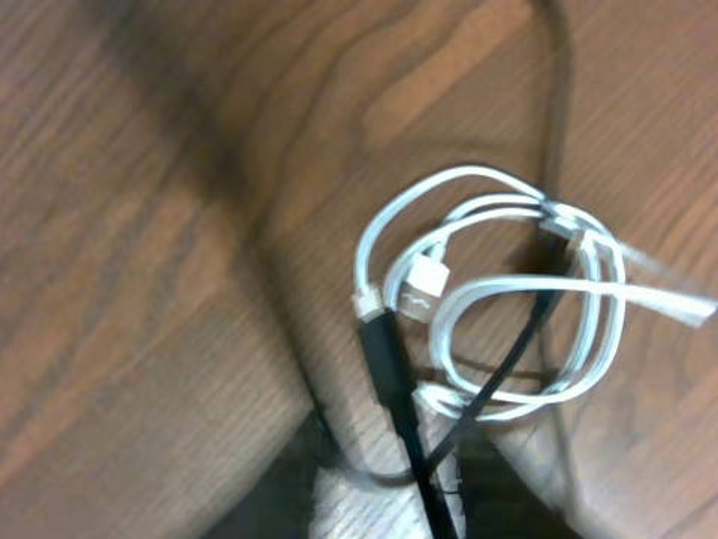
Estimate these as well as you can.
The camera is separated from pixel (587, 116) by 0.22 m.
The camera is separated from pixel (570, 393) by 0.22 m.
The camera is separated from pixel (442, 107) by 0.22 m.
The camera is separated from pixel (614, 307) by 0.22 m.
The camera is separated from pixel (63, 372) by 0.21 m.
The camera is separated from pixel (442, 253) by 0.21 m.
